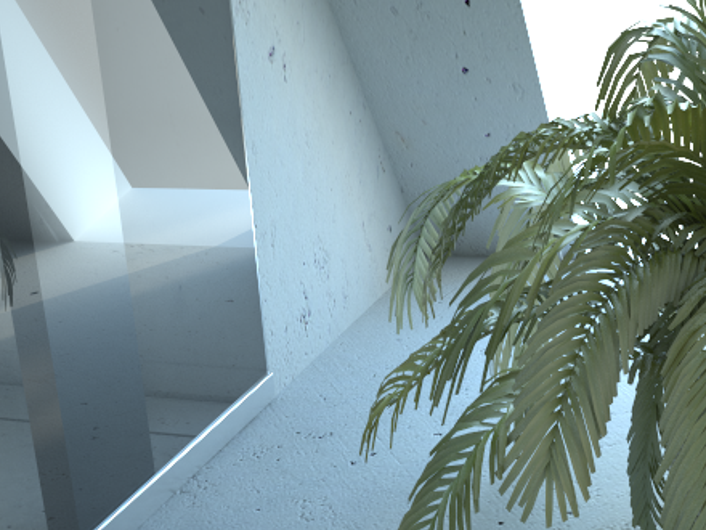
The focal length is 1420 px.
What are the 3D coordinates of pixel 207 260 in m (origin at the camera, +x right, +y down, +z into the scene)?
(-0.27, -0.01, 2.61)

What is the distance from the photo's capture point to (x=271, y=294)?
9.47ft

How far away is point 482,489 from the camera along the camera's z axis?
2443mm

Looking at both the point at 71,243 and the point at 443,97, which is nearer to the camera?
the point at 71,243

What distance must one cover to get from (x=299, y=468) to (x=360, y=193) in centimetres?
93

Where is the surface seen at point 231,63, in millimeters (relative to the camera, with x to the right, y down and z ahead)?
(-226, -373, 2680)

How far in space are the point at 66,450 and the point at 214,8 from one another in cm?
88

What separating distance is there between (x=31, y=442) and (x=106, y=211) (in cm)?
40

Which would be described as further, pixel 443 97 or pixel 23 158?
pixel 443 97

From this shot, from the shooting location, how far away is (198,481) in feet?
8.39

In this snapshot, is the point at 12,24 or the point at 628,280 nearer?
the point at 628,280

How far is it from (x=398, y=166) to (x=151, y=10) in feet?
4.02

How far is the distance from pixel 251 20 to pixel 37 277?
0.86 meters

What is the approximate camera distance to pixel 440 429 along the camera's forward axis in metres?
2.70

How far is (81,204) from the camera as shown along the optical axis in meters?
2.20

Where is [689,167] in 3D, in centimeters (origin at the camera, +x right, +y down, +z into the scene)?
(43, -12, 182)

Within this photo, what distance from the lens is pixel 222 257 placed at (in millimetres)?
2669

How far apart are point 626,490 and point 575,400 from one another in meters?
0.79

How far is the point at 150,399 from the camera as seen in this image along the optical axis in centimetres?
243

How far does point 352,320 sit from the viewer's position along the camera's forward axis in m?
3.31

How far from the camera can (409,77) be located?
10.6 feet

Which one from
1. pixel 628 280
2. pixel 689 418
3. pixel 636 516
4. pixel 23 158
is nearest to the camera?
pixel 689 418

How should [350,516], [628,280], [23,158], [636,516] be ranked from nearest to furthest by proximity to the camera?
1. [628,280]
2. [636,516]
3. [23,158]
4. [350,516]
